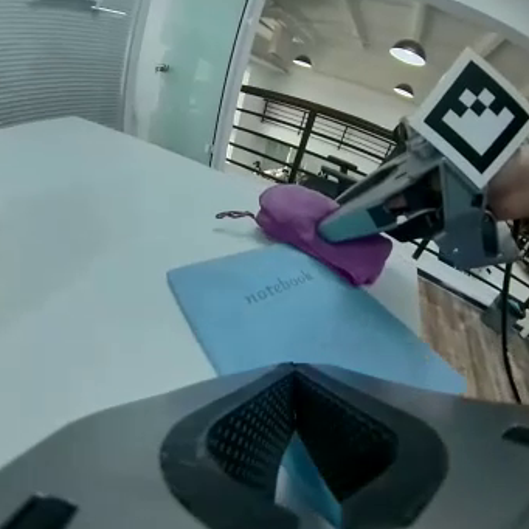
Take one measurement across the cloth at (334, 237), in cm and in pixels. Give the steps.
Real size ~ 14.1 cm
Edges: (260, 195), (383, 265)
Size in the image = sqrt((383 - 260)**2 + (265 - 195)**2) = 142 px
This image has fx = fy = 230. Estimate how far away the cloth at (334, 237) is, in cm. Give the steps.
Depth = focal length * real size / size in the image = 230 * 14.1 / 142 = 22.8 cm
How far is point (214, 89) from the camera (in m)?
1.91
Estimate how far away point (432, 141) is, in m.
0.13
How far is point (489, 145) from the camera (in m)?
0.11
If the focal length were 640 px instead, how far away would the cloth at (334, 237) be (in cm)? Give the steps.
Depth = focal length * real size / size in the image = 640 * 14.1 / 142 = 63.5 cm
